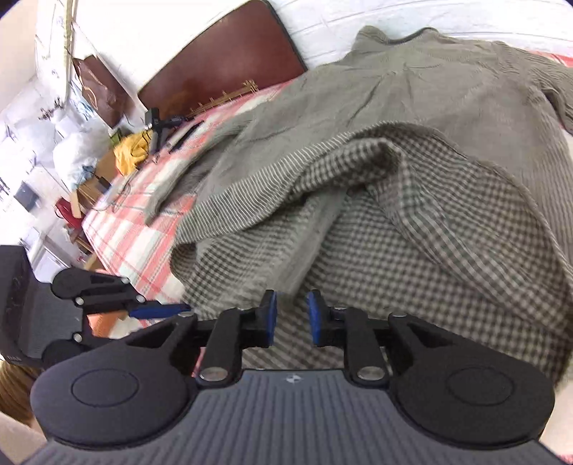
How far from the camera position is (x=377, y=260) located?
0.607 ft

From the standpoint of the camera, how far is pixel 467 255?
13.7cm

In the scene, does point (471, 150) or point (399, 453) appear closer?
point (399, 453)

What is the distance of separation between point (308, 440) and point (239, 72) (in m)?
0.821

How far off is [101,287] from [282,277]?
0.594 feet

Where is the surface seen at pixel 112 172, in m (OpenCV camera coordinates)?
(-1.006, -0.349, 1.206)

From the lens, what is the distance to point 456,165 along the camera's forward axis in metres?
0.192

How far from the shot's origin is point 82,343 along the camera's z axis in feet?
0.504

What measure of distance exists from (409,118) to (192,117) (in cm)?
91.3

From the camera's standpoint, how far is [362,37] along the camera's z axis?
1.350 feet

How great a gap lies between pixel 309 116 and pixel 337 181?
0.216 meters

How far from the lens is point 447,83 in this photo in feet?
0.855

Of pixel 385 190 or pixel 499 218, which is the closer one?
pixel 499 218

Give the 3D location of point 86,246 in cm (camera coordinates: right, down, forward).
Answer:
(-171.1, 9.0, 171.1)

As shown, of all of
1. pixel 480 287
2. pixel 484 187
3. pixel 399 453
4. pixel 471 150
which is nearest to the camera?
pixel 399 453

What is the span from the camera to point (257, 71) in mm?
631

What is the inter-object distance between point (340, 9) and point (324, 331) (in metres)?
0.604

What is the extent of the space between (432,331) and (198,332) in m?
0.080

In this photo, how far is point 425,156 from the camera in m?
0.211

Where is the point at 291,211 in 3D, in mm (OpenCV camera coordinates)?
(-2, -21, 237)

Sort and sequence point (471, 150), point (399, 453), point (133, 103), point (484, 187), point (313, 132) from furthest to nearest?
point (133, 103) → point (313, 132) → point (471, 150) → point (484, 187) → point (399, 453)

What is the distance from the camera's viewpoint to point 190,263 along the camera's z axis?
0.289m

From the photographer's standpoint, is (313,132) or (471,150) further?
(313,132)
